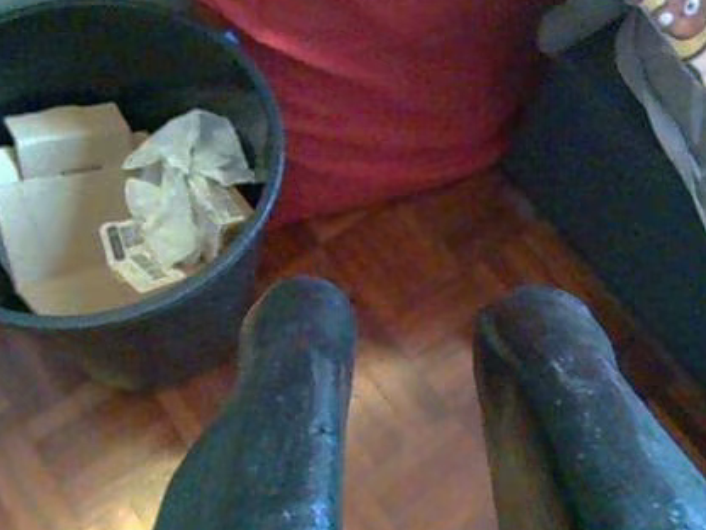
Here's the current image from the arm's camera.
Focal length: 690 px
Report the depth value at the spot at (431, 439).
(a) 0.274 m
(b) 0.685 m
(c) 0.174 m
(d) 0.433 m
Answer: (b) 0.685 m
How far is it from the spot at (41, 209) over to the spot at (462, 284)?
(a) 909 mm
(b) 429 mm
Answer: (b) 429 mm
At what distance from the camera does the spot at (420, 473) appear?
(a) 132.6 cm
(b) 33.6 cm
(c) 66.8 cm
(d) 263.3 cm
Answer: (c) 66.8 cm
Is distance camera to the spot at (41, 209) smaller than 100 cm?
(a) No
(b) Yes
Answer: (b) Yes
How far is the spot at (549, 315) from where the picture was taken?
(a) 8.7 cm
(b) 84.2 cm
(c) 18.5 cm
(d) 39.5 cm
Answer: (a) 8.7 cm
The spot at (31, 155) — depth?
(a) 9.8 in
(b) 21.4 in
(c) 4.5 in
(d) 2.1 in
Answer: (b) 21.4 in
